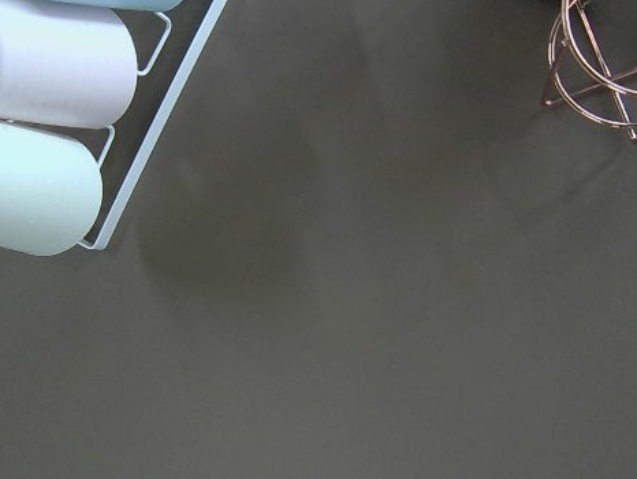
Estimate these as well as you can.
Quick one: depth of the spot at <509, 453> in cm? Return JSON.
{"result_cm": 39.9}
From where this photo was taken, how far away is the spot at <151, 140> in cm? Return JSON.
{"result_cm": 46.6}
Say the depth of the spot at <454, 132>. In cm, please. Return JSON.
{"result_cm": 41.9}
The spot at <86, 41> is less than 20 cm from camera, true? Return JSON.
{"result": false}
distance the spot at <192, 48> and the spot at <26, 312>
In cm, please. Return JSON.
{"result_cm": 23.3}
